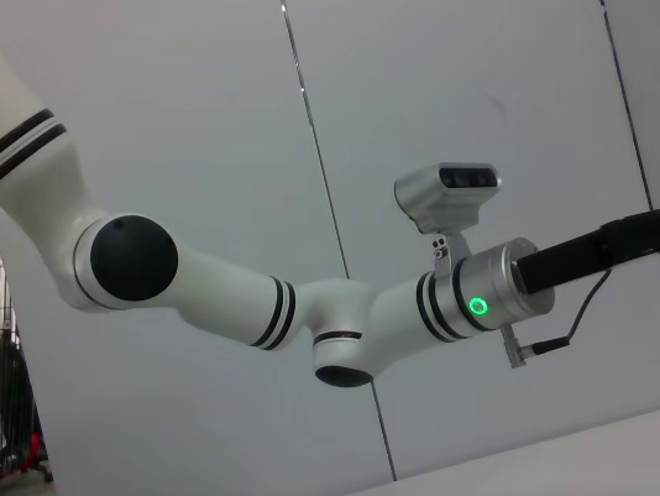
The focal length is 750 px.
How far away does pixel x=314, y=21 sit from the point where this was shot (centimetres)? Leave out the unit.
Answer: 93.6
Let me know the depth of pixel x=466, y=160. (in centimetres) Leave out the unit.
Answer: 95.6
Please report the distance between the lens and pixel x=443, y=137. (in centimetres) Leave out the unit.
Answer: 95.3
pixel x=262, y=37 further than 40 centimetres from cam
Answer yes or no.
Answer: yes
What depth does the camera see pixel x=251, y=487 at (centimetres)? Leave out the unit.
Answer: 89.9
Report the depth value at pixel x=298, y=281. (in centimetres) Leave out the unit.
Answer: 91.9
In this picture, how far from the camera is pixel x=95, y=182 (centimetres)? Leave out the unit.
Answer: 88.9
